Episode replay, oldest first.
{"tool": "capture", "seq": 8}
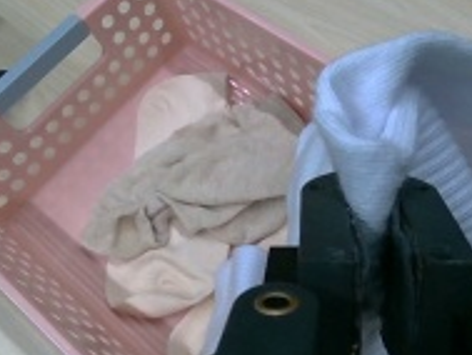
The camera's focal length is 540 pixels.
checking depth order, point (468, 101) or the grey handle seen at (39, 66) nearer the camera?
point (468, 101)

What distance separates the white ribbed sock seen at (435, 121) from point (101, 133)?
roughly 33.7 centimetres

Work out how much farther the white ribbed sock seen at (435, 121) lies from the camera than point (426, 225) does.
roughly 3.9 centimetres

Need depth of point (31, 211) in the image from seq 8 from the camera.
roughly 40.9 centimetres

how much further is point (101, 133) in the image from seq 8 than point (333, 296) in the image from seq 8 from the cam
roughly 34.8 centimetres

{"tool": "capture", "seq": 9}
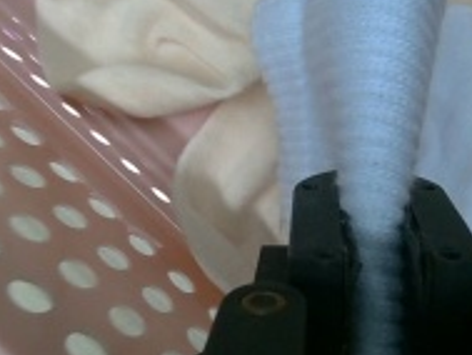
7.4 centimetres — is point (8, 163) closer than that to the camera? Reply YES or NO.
NO

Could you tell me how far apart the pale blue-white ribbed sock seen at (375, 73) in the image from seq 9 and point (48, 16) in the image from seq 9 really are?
roughly 12.9 centimetres

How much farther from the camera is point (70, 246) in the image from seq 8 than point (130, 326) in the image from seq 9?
26.8 centimetres

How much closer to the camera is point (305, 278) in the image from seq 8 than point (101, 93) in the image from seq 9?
8.5 centimetres

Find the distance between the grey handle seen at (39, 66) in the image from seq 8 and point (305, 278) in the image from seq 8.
roughly 32.7 centimetres

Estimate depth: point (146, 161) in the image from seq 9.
roughly 17.4 centimetres

